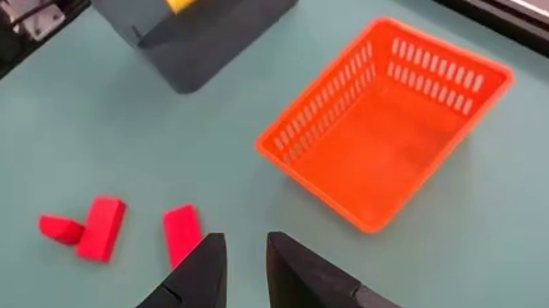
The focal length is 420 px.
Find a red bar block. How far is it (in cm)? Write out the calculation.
Position in the image: (60, 229)
Endpoints: (39, 222), (81, 236)
Span in pixels = sqrt((81 - 39)^2 + (236 - 222)^2) = 44 px
Physical span: about 4.1 cm
Distance = focal length * physical span / span in pixels = 420 * 4.1 / 44 = 39.1 cm
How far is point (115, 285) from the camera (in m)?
0.374
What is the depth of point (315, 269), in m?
0.082
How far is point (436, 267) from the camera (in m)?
0.295
